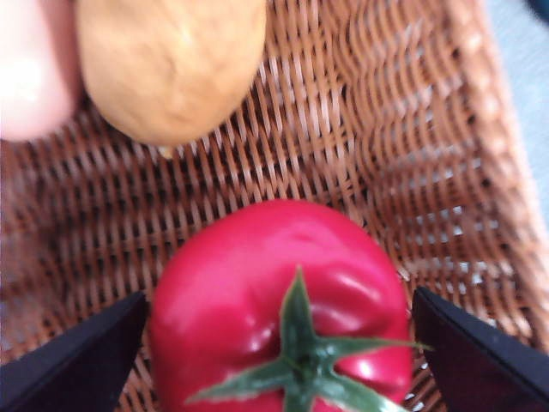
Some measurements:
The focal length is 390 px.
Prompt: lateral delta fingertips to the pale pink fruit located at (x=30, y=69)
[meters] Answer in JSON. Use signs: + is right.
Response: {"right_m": -0.08}

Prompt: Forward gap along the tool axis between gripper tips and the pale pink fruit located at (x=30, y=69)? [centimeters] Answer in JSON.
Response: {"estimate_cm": 3}

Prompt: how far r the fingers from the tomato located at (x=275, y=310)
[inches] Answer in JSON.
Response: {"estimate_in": 1}

